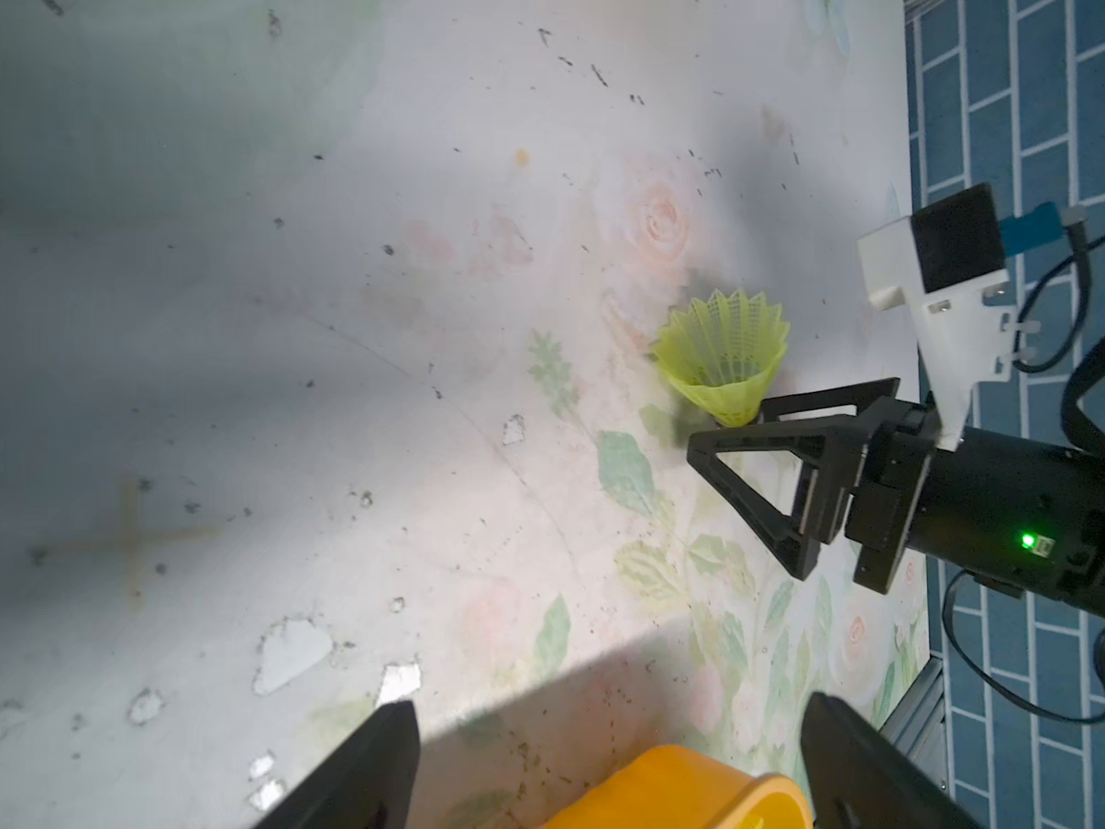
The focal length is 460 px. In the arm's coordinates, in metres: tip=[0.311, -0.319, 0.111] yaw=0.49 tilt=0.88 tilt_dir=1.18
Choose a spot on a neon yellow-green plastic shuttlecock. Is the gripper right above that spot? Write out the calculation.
Neon yellow-green plastic shuttlecock: pixel (718, 348)
Going straight down, the gripper lands at: (424, 602)
Offset right in the image ≈ 0.143 m
Offset up in the image ≈ 0.103 m
Image right, in the arm's axes = (cos(yaw), sin(yaw)) = (cos(0.49), sin(0.49)) = (0.882, 0.471)
Image up, in the arm's axes = (-sin(yaw), cos(yaw)) = (-0.471, 0.882)
Move = offset right × image right + offset up × image up = 0.143 × (0.882, 0.471) + 0.103 × (-0.471, 0.882) = (0.078, 0.158) m
Goal = tip + move = (0.311, -0.319) + (0.078, 0.158) = (0.389, -0.161) m
Length of the move = √(0.078² + 0.158²) = 0.176 m
Lined up (within 0.02 m)? 0.176 ≥ 0.02, so no
